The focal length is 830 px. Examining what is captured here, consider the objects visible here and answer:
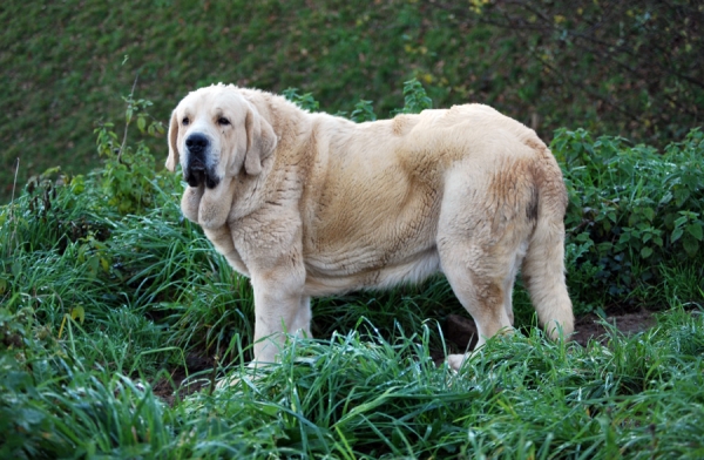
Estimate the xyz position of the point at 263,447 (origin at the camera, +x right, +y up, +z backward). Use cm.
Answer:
(-35, -86, -328)

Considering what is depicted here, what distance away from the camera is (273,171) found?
4.96 meters

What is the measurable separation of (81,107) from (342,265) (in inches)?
377

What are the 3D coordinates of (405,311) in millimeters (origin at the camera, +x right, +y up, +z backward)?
(353, -540, -5523)

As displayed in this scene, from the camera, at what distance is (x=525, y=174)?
4.65 m

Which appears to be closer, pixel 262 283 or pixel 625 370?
pixel 625 370

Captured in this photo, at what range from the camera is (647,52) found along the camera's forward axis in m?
9.37

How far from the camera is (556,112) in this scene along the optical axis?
1201 cm

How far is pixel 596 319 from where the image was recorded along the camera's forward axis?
5629mm

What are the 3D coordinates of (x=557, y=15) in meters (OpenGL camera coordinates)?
(2.53, 2.63, -10.24)

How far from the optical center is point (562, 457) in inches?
127

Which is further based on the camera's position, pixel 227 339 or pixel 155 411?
pixel 227 339

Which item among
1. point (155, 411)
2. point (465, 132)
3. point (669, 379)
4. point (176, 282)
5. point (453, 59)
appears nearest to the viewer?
point (155, 411)

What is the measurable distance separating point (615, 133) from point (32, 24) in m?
10.1

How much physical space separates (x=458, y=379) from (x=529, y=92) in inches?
361

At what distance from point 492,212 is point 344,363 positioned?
4.68 ft

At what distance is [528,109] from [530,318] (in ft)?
23.5

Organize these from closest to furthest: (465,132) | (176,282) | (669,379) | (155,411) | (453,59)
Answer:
1. (155,411)
2. (669,379)
3. (465,132)
4. (176,282)
5. (453,59)

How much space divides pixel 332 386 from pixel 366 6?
11.3 meters

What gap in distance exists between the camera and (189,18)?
1431 cm

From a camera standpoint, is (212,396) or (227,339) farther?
(227,339)

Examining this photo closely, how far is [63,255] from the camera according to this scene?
577 centimetres

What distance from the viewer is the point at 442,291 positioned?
565cm
